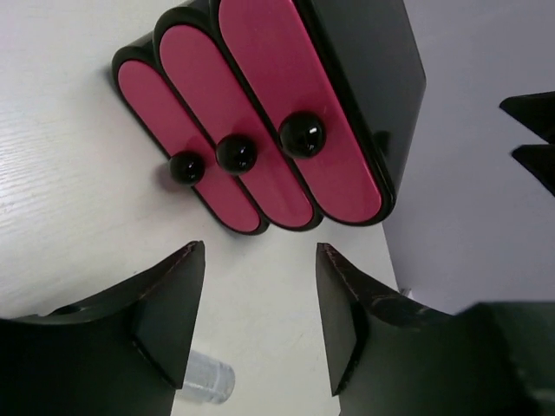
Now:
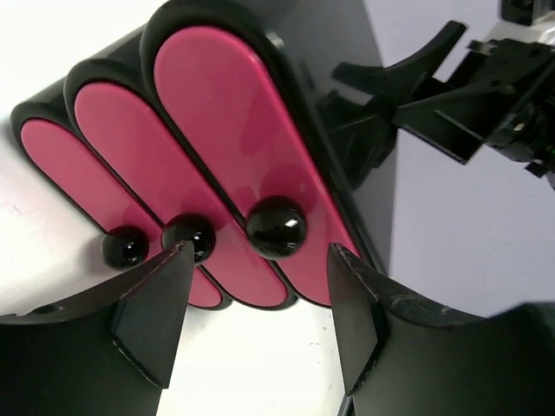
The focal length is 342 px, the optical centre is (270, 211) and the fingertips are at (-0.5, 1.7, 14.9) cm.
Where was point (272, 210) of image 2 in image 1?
[297, 120]
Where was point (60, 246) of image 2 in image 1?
[136, 169]
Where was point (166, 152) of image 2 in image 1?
[223, 81]
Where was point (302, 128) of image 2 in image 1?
[321, 51]
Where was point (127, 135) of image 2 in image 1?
[195, 68]
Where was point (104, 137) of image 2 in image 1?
[178, 71]
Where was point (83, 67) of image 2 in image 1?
[168, 14]
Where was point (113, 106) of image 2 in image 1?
[187, 44]
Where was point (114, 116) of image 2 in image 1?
[187, 52]
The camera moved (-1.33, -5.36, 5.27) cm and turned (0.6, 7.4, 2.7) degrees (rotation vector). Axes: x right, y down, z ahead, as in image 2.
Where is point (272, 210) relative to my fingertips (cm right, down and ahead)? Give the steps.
Same point in image 1: (297, 120)
Lens distortion: small
Corrected for the turn = (297, 120) rotated by (-0.6, -7.4, -2.7) degrees = (249, 124)
Disparity in y = 124 - 210 = -86 px
Pixels from centre = 124 - 211 = -87 px
Depth = (focal length * move down - pixels from centre * move ahead) / disparity = (342 * (-5.36) - (-87) * 5.27) / (-86) = (-1833.12 - (-458.49)) / (-86) = -1374.63 / (-86) = 16.0 cm
Right of the camera = (x - centre x) * depth / focal length = (272 - 270) * 16.0 / 342 = 0.1 cm
Down from the camera = (y - centre y) * depth / focal length = (210 - 211) * 16.0 / 342 = 0.0 cm
Offset = (right, down, depth) - fingertips = (0.1, 0.0, 16.0) - (-0.5, 1.7, 14.9) = (0.6, -1.7, 1.1) cm
Between the fingers? no
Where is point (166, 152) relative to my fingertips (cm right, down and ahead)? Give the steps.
Same point in image 1: (223, 81)
Lens distortion: small
Corrected for the turn = (223, 81) rotated by (-0.6, -7.4, -2.7) degrees = (171, 85)
Disparity in y = 85 - 152 = -67 px
Pixels from centre = 85 - 211 = -126 px
Depth = (focal length * move down - pixels from centre * move ahead) / disparity = (342 * (-5.36) - (-126) * 5.27) / (-67) = (-1833.12 - (-664.02)) / (-67) = -1169.1 / (-67) = 17.4 cm
Right of the camera = (x - centre x) * depth / focal length = (166 - 270) * 17.4 / 342 = -5.3 cm
Down from the camera = (y - centre y) * depth / focal length = (152 - 211) * 17.4 / 342 = -3.0 cm
Offset = (right, down, depth) - fingertips = (-5.3, -3.0, 17.4) - (-0.5, 1.7, 14.9) = (-4.8, -4.7, 2.5) cm
Between the fingers? no
